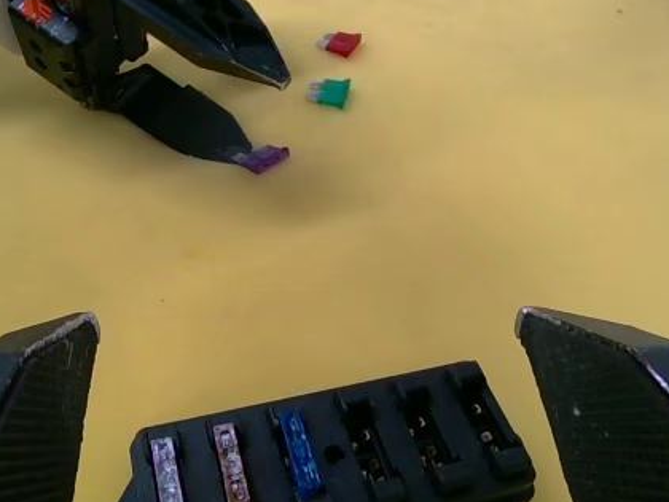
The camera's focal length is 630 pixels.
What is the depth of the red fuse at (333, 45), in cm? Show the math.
True size ≈ 2.1 cm
Opposite edges: (317, 45), (357, 45)
Apparent size = 357 − 317 = 40 px
Distance = focal length × true size / apparent size = 630 × 2.1 / 40 = 33.1 cm
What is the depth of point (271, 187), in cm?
25.0
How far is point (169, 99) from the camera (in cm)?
28.1
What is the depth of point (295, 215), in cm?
23.9
